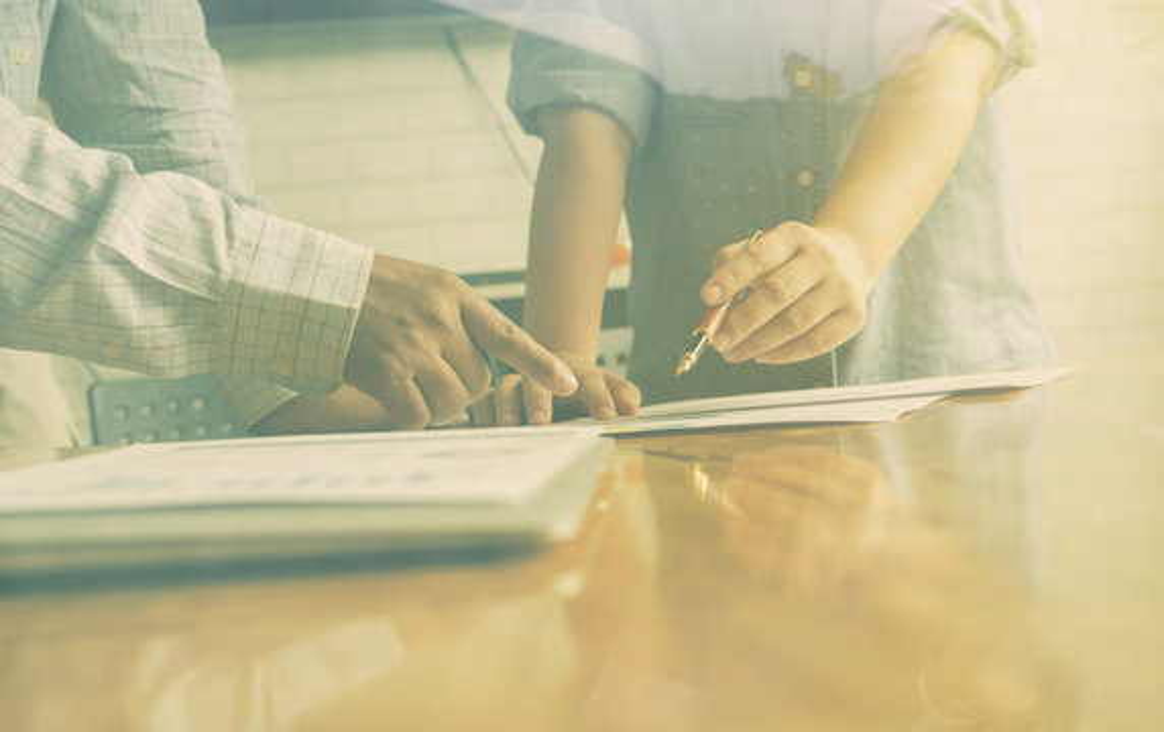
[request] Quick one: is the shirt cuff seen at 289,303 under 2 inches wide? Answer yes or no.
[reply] No
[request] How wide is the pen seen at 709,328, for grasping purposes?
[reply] 0.4 inches
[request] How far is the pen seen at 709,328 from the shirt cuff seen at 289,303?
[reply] 10.0 inches
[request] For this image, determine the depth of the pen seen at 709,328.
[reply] 24.2 inches
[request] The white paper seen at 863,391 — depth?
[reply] 22.4 inches
